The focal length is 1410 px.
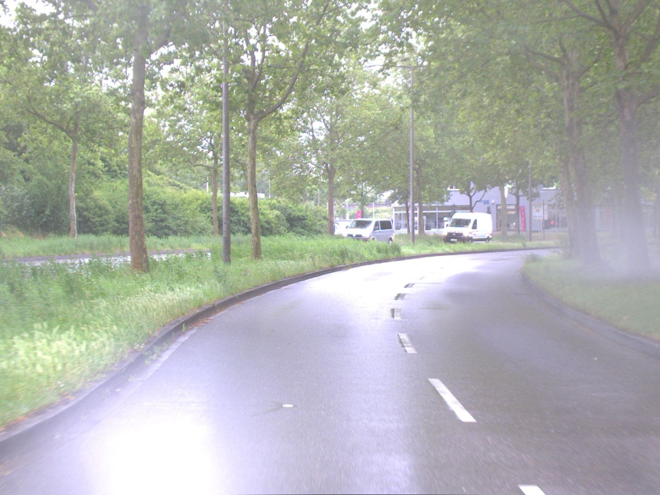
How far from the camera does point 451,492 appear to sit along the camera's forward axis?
8.17 m

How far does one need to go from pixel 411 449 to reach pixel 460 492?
5.68 ft

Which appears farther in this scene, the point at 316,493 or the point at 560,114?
the point at 560,114

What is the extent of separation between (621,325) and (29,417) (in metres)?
13.2

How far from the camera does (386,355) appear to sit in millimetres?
16666

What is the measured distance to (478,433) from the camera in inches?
420

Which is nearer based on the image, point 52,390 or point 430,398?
point 52,390

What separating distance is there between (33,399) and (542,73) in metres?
38.4

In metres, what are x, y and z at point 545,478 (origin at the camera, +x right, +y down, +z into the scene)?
(1.33, 1.42, 8.76)

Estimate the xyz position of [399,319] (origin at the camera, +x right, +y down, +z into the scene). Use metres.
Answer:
(1.10, 1.12, 22.31)

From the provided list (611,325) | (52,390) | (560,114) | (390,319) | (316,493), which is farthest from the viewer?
(560,114)

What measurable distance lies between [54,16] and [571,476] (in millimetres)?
24659

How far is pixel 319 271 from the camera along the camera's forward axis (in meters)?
39.5

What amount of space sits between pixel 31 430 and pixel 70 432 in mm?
617

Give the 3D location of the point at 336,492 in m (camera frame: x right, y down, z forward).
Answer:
(0.04, 1.41, 8.20)

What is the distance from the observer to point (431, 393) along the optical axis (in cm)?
1300

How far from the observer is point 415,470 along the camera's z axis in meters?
8.88

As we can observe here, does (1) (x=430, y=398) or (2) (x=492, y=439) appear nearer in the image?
(2) (x=492, y=439)

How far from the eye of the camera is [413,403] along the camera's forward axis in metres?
12.2

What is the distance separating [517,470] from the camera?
901cm

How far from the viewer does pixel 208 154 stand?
79064mm

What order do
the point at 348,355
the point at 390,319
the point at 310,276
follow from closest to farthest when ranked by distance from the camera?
the point at 348,355
the point at 390,319
the point at 310,276

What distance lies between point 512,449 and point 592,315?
1340 centimetres
